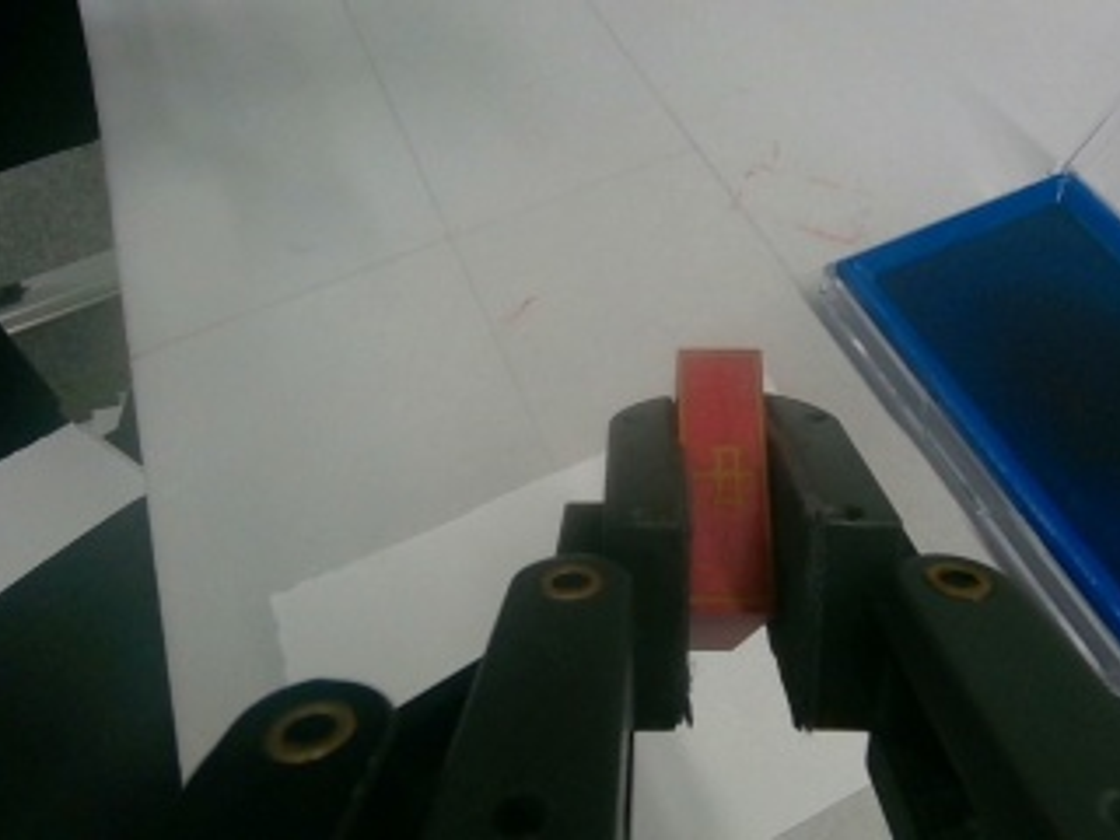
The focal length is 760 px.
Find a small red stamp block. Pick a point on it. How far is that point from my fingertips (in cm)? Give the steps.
Where the fingertips would meet: at (709, 463), depth ≈ 11.2 cm
Small red stamp block: at (722, 491), depth ≈ 9.2 cm
Forward = object depth - fingertip depth = 9.2 - 11.2 = -2.0 cm
Right of the fingertips ≈ 0.0 cm
Down from the fingertips ≈ 0.2 cm
Distance = √(forward² + right² + down²) = √((-2.0)² + 0.0² + 0.2²) = 2.0 cm
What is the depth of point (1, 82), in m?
1.17
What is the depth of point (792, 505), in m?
0.08
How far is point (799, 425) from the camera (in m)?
0.10
